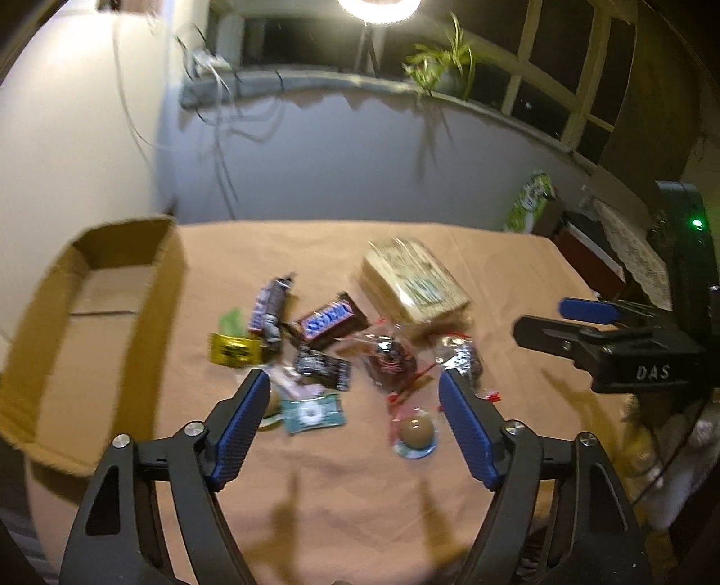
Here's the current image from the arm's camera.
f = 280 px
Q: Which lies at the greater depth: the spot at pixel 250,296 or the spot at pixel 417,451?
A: The spot at pixel 250,296
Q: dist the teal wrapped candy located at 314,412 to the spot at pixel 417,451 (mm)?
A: Around 80 millimetres
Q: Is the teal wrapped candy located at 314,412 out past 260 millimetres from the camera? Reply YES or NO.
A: NO
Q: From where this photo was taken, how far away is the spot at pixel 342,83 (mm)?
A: Around 498 millimetres
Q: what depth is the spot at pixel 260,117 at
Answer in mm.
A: Around 531 millimetres
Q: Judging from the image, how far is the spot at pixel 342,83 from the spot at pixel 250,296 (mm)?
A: Around 565 millimetres
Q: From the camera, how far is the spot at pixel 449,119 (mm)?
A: Around 593 millimetres
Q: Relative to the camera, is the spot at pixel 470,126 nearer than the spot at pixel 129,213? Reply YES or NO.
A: NO
